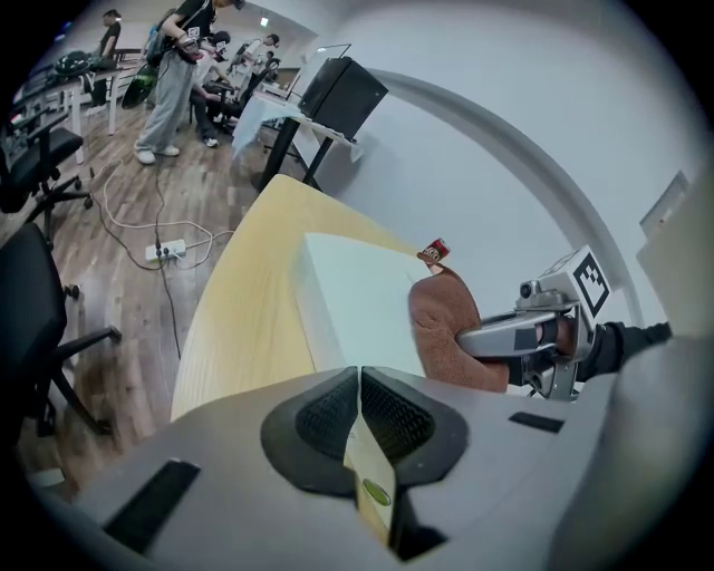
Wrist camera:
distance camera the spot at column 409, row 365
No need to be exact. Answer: 15cm
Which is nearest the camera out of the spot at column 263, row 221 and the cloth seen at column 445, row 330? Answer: the cloth seen at column 445, row 330
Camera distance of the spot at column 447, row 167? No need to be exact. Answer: 90cm
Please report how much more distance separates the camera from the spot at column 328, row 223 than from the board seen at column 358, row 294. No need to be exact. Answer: 15cm
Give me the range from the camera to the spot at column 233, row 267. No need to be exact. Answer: 16cm
